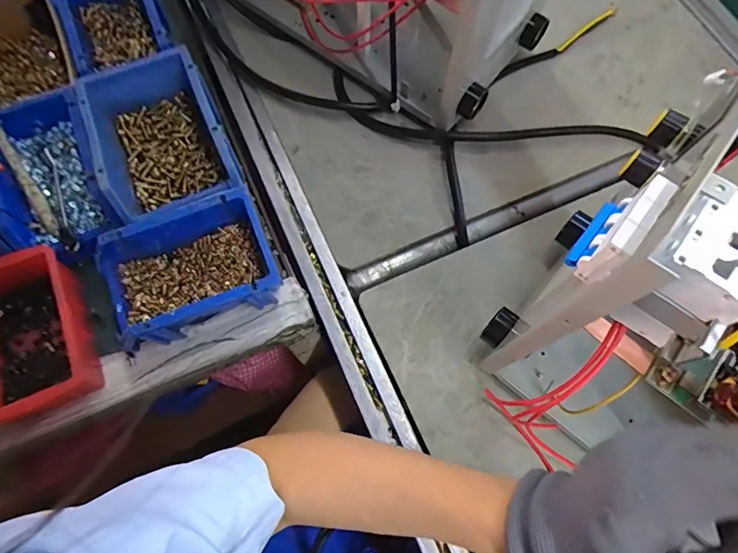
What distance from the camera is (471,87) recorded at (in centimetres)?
50.1

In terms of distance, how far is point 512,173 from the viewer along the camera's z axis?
536 millimetres

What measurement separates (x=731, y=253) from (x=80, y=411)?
0.507 metres

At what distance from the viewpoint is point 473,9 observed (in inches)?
14.80

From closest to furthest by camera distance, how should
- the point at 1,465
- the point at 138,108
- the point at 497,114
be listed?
the point at 1,465 < the point at 138,108 < the point at 497,114

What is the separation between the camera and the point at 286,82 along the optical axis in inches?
25.16

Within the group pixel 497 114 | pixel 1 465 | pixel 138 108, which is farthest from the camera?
pixel 497 114

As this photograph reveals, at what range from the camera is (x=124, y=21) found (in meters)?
0.528

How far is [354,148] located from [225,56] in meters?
0.229

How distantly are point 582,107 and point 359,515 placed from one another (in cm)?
53.9

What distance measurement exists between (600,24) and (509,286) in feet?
1.341

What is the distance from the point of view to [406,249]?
1.690ft

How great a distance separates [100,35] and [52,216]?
8.79 inches

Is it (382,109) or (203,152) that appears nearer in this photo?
(203,152)

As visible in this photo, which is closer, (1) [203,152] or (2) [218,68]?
(1) [203,152]

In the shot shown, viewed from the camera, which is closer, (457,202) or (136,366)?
(136,366)

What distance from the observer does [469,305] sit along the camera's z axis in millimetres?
481

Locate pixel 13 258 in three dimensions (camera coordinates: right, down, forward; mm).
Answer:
(-337, -17, 423)

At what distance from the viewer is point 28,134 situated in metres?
0.491

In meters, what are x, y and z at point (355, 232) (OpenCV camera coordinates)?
(-0.015, -0.050, 0.508)

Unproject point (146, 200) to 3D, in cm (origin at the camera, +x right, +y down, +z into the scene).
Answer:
(-23.5, -8.0, 47.0)

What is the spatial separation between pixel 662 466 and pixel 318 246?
39.2cm

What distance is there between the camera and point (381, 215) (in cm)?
51.5
